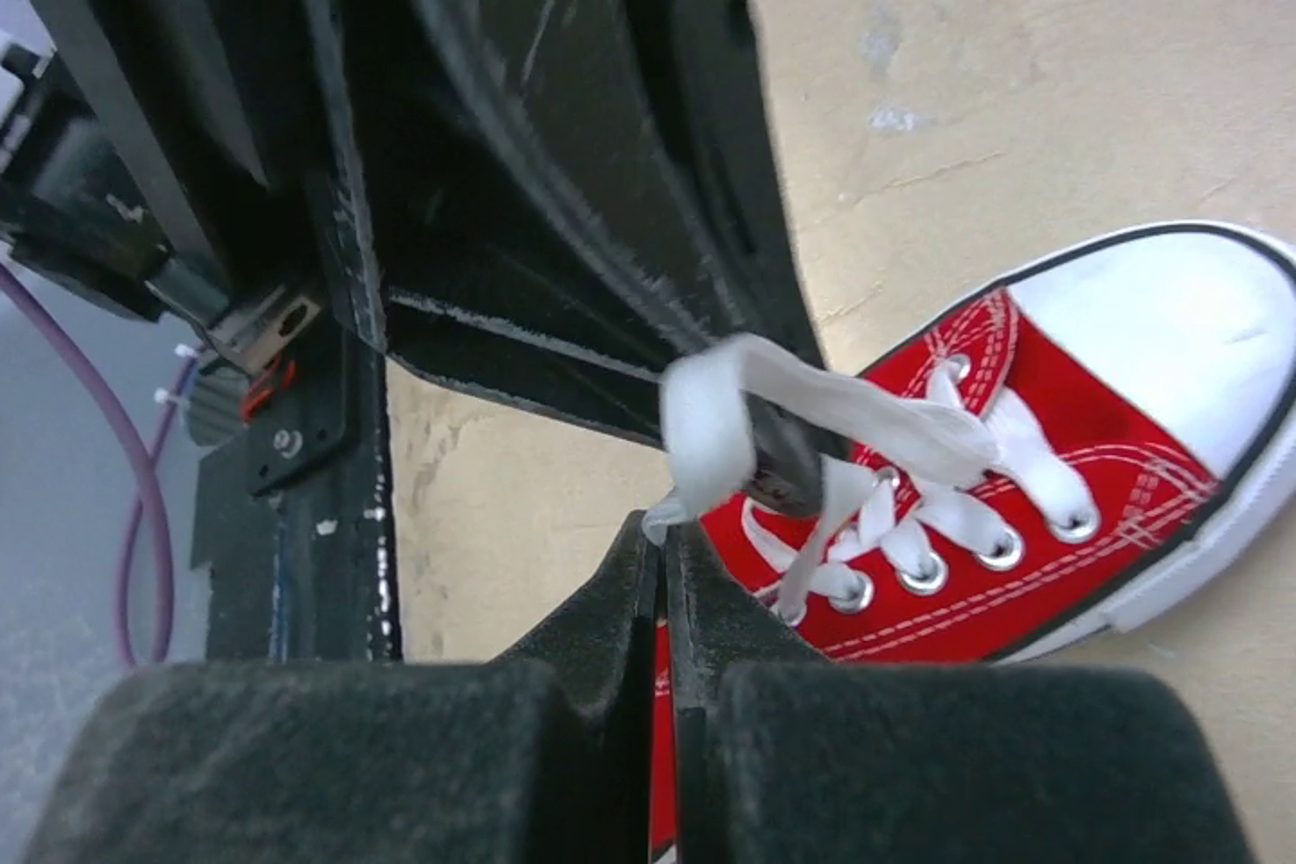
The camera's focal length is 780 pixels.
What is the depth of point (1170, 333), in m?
0.162
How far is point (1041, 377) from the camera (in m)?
0.175
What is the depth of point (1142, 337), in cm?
16.5
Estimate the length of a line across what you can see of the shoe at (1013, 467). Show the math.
Actual size ≈ 8.7 cm
Edge pixels: (967, 298), (1063, 645)
Size in the image = √((1063 - 967)² + (645 - 298)²) = 360 px
